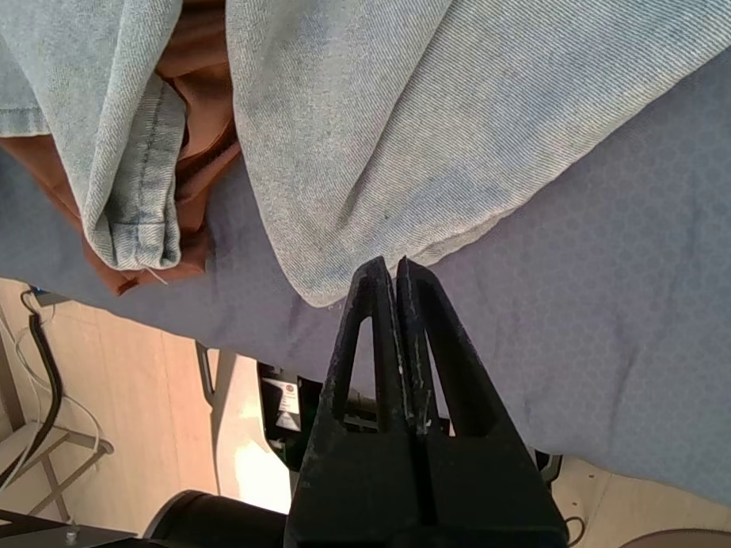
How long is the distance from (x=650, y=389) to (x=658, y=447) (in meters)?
0.04

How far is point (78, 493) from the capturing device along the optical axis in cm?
158.9

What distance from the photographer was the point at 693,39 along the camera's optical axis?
0.622ft

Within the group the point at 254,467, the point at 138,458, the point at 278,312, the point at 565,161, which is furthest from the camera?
the point at 138,458

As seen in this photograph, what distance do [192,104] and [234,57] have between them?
4.1cm

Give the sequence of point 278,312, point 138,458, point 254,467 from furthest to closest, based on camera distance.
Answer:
1. point 138,458
2. point 254,467
3. point 278,312

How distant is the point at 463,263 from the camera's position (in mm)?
268

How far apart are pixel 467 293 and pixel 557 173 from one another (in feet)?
0.26

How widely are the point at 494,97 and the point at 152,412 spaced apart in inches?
54.05

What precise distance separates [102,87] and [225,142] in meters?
0.07

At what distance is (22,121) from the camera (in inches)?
11.32

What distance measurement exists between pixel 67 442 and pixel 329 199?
1.61 meters

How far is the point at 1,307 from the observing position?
1419 mm

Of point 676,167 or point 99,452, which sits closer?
point 676,167

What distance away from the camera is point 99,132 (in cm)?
23.9

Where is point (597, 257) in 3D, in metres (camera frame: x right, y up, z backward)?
(0.111, 0.008, -0.247)

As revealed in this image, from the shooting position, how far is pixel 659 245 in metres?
0.24

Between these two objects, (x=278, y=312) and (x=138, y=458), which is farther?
(x=138, y=458)

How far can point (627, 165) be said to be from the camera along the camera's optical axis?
232 mm

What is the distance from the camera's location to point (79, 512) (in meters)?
1.62

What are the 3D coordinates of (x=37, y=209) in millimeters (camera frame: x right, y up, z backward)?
(-239, 47, -364)

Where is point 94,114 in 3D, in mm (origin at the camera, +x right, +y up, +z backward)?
(-141, 83, -261)

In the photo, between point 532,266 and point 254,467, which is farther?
point 254,467
